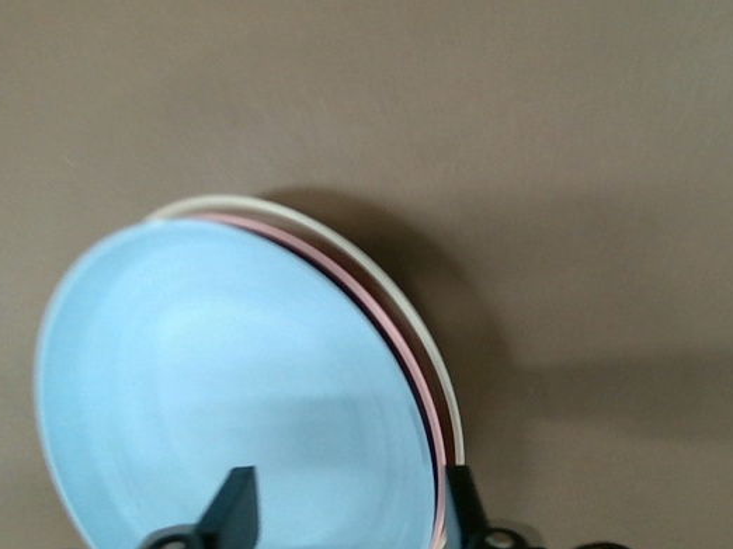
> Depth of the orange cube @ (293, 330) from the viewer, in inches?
not in frame
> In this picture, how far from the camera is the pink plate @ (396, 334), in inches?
roughly 7.1 in
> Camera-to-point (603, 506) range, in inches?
roughly 8.1 in
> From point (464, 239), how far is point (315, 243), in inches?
roughly 2.2 in
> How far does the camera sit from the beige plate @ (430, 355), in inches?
roughly 7.5 in
